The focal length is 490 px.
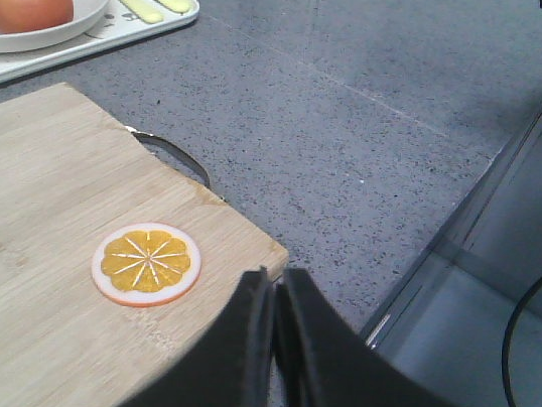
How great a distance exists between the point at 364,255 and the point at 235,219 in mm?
87

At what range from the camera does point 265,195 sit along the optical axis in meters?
0.349

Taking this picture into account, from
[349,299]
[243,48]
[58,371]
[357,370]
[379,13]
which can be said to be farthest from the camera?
[379,13]

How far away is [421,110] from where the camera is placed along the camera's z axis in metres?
0.458

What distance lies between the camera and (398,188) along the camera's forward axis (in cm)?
37.3

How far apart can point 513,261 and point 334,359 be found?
1.302 meters

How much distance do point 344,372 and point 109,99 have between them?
0.382 metres

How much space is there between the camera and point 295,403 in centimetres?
9.1

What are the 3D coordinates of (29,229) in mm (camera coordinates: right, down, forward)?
(-137, 14, 284)

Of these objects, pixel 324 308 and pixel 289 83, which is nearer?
pixel 324 308

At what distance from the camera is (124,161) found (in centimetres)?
33.2

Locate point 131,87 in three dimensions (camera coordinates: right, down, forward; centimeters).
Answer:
(-12.1, -10.1, 42.7)

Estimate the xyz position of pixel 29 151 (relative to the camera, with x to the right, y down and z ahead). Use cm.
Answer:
(-15.9, -3.4, 32.8)

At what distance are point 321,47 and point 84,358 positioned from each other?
0.399 meters

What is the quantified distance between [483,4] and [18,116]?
23.79 inches

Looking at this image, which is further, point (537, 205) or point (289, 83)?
point (537, 205)

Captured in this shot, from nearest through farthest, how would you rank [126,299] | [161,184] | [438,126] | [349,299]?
[126,299]
[349,299]
[161,184]
[438,126]

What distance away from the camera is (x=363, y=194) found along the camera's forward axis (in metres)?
0.363

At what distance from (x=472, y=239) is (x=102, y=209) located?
3.766 ft

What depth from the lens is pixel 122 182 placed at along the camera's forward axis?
1.042 feet

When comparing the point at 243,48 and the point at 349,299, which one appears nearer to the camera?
the point at 349,299

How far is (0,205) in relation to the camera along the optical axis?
0.294 m

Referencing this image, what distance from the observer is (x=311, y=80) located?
47.2 centimetres
